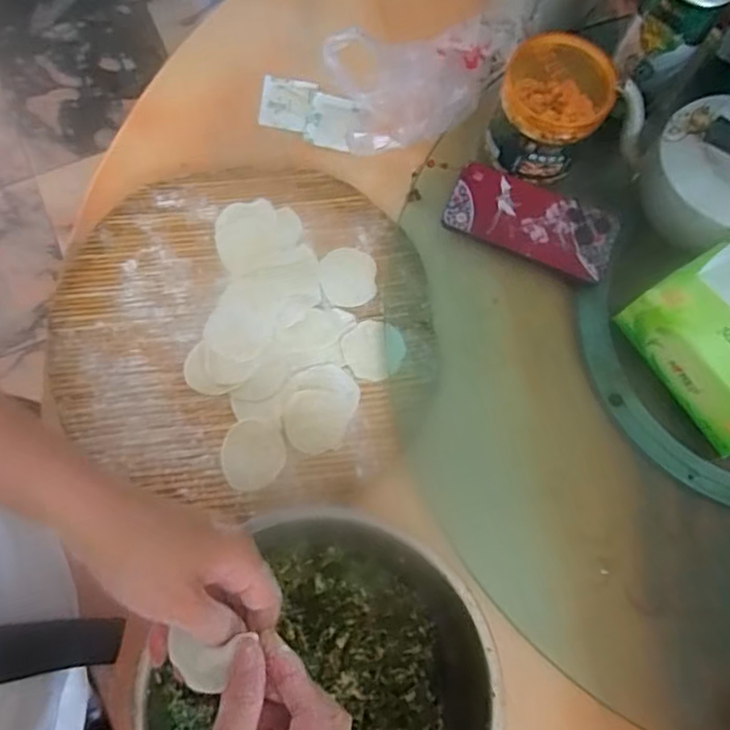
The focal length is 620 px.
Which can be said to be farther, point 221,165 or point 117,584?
point 221,165

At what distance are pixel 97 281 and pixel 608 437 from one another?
50.5 cm

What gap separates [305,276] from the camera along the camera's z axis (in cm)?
60.4

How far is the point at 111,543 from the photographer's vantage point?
0.311m

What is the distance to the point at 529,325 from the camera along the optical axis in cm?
60.9

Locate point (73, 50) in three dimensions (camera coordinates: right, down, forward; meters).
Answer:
(-0.730, -0.788, 1.543)

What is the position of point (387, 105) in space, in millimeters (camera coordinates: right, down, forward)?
(23, -259, 622)

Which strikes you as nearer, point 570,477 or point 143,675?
point 143,675

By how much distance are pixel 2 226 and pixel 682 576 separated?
4.903 feet

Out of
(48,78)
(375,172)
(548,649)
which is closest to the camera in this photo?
(548,649)

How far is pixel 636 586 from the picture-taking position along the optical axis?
53.7 centimetres

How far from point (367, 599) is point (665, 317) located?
343 mm

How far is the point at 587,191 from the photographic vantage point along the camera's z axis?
712mm

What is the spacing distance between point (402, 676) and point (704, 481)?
0.318 metres

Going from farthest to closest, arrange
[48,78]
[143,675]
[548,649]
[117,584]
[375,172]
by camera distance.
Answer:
[48,78] > [375,172] > [548,649] > [143,675] > [117,584]

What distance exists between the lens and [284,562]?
1.649ft

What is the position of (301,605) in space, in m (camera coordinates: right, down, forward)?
(-0.052, 0.198, 0.509)

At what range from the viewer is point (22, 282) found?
1366 millimetres

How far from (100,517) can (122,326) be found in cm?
31.0

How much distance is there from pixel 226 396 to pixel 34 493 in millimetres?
262

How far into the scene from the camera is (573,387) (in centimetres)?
59.1

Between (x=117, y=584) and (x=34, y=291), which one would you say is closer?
(x=117, y=584)

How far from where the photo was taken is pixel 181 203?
624mm
